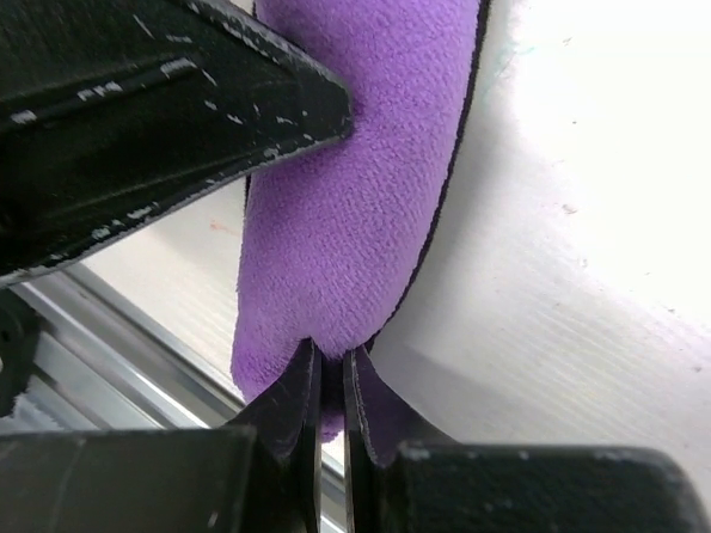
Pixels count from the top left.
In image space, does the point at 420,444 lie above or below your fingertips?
Below.

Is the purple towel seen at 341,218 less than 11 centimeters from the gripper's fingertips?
Yes.

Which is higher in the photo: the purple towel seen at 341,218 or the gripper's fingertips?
The purple towel seen at 341,218.

